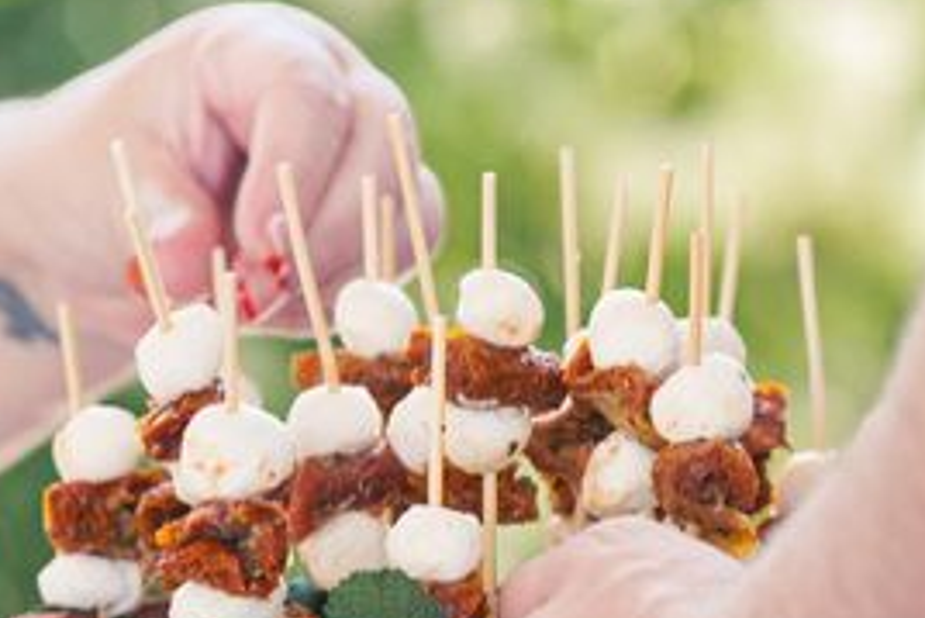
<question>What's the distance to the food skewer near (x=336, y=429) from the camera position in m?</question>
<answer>The distance between the lens and the food skewer near (x=336, y=429) is 1.16m.</answer>
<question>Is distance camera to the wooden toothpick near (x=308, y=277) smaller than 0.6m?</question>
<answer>no</answer>
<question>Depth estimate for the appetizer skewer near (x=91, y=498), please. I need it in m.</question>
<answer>The estimated depth of the appetizer skewer near (x=91, y=498) from the camera is 1.17m.</answer>
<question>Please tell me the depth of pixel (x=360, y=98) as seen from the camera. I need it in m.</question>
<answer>The distance from the camera to pixel (x=360, y=98) is 1.34m.</answer>
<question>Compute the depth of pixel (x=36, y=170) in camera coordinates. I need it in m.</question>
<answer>Pixel (x=36, y=170) has a depth from the camera of 1.46m.</answer>
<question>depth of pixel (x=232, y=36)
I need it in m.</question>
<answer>Along the camera's viewing axis, pixel (x=232, y=36) is 1.35m out.</answer>
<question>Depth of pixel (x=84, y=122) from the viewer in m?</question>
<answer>Seen from the camera, pixel (x=84, y=122) lies at a depth of 1.42m.</answer>
